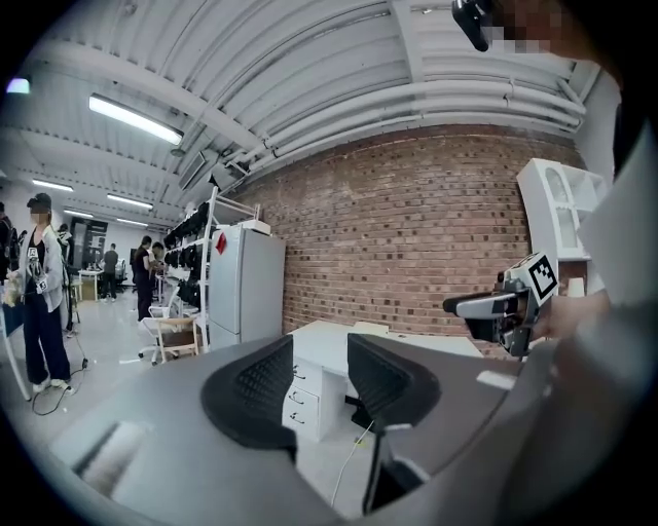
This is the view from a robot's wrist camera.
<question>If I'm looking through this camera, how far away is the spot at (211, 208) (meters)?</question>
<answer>1.331 meters</answer>
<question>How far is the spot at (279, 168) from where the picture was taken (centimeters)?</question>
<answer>193.1 centimeters</answer>
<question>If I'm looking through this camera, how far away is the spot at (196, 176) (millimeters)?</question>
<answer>1982 millimeters</answer>
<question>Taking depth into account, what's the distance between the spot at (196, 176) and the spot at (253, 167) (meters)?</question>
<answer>1.217 meters</answer>
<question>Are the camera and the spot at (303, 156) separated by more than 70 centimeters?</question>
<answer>Yep</answer>
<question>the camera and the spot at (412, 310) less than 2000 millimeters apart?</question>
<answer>Yep</answer>
